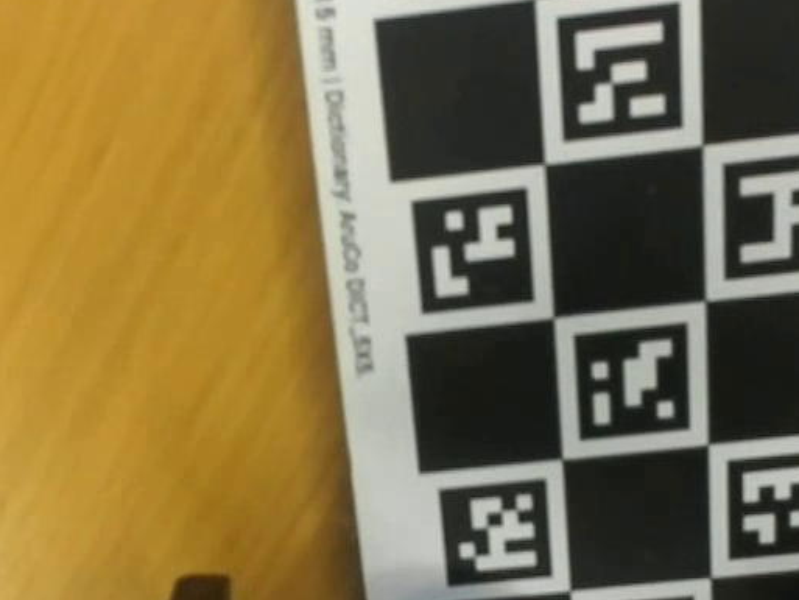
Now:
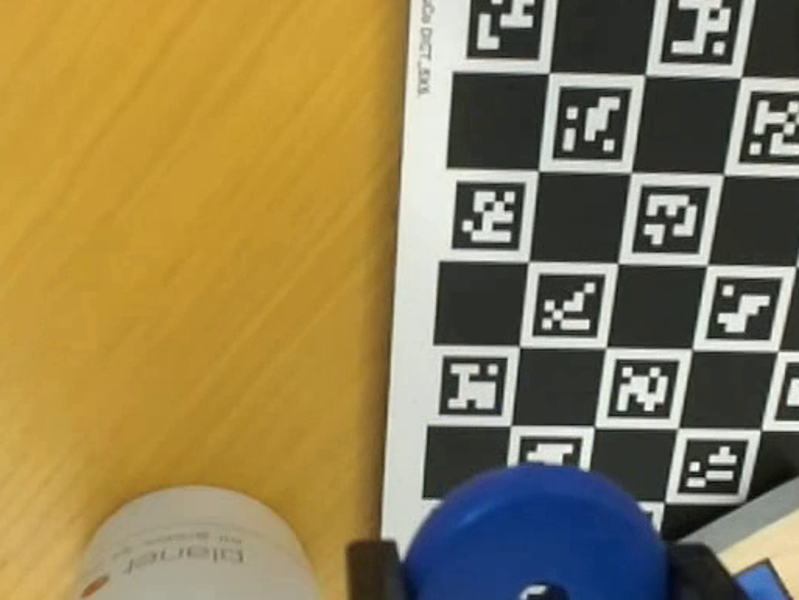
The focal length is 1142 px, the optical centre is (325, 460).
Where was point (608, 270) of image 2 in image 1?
[696, 589]
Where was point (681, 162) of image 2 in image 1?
[785, 420]
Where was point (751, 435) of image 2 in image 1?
out of view
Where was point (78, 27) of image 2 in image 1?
out of view
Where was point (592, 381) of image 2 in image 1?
out of view
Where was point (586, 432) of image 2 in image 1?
out of view
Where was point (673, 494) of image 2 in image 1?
out of view
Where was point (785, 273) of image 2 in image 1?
out of view
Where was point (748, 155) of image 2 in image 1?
out of view
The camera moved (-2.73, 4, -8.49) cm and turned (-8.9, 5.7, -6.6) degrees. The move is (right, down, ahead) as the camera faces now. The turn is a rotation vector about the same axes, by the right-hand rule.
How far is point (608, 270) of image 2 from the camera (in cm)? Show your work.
In image 1: (696, 589)
Lens distortion: small
Without the rotation = (696, 589) rotated by (8.9, -5.7, 6.6) degrees = (565, 444)
Disparity in y = 444 - 270 = 174 px
Pixels from centre = 444 - 460 = -16 px
Depth = (focal length · move down - pixels from centre · move ahead) / disparity = (1142 · 4 - (-16) · (-8.49)) / 174 = (4568 - 135.84) / 174 = 4432.16 / 174 = 25.5 cm
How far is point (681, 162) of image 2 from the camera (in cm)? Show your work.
In image 1: (785, 420)
Lens distortion: small
Without the rotation = (785, 420) rotated by (8.9, -5.7, 6.6) degrees = (675, 291)
Disparity in y = 291 - 162 = 129 px
Pixels from centre = 291 - 460 = -169 px
Depth = (focal length · move down - pixels from centre · move ahead) / disparity = (1142 · 4 - (-169) · (-8.49)) / 129 = (4568 - 1434.81) / 129 = 3133.19 / 129 = 24.3 cm
